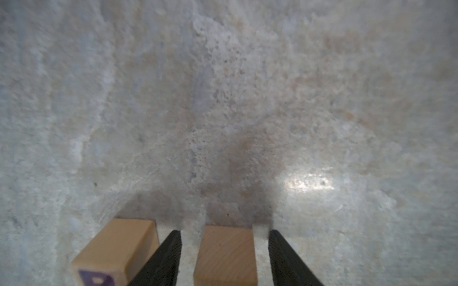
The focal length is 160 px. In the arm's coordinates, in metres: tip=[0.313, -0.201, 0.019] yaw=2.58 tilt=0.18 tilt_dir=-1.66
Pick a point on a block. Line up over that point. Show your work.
Block: at (226, 257)
Where the gripper would land: (225, 236)
Offset right in the image: about 0.002 m
Offset up in the image: about 0.002 m
Image right, in the arm's axes = (cos(yaw), sin(yaw)) = (cos(2.58), sin(2.58)) = (-0.846, 0.533)
Image up, in the arm's axes = (-sin(yaw), cos(yaw)) = (-0.533, -0.846)
Move = offset right * image right + offset up * image up = 0.002 * (-0.846, 0.533) + 0.002 * (-0.533, -0.846) = (-0.003, -0.001) m
Target = tip + move = (0.313, -0.201) + (-0.003, -0.001) = (0.310, -0.202) m
Distance to move = sqrt((-0.003)^2 + (-0.001)^2) = 0.003 m
Lined up already (within 0.02 m)? 0.003 < 0.02, so yes
